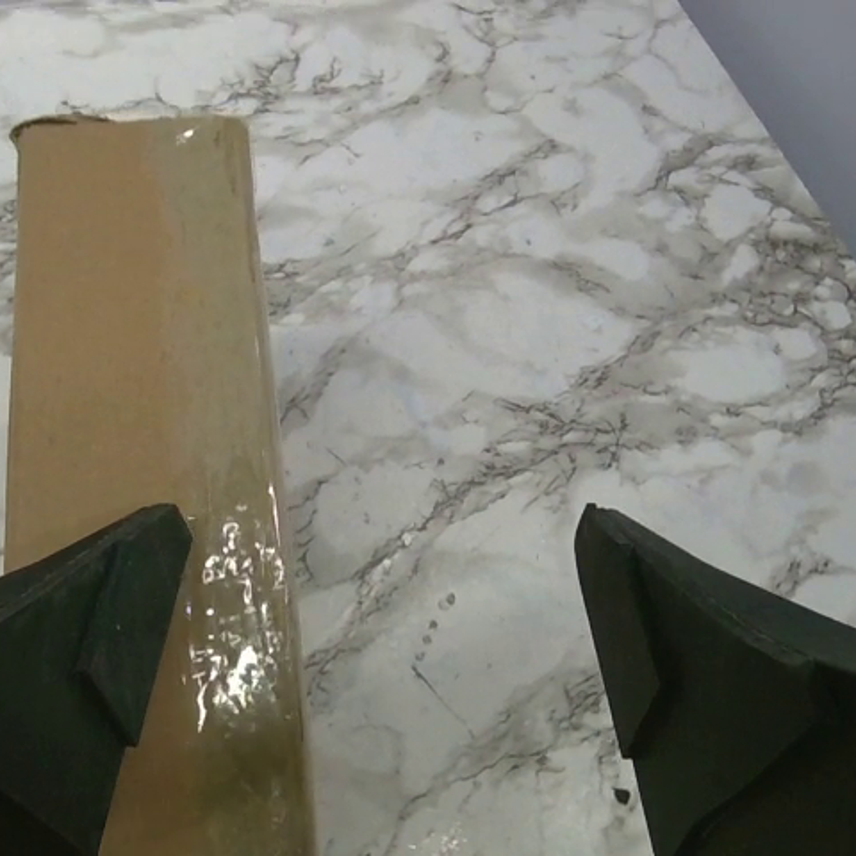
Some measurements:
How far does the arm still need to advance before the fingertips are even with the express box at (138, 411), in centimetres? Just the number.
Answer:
3.1
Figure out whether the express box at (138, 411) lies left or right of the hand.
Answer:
left
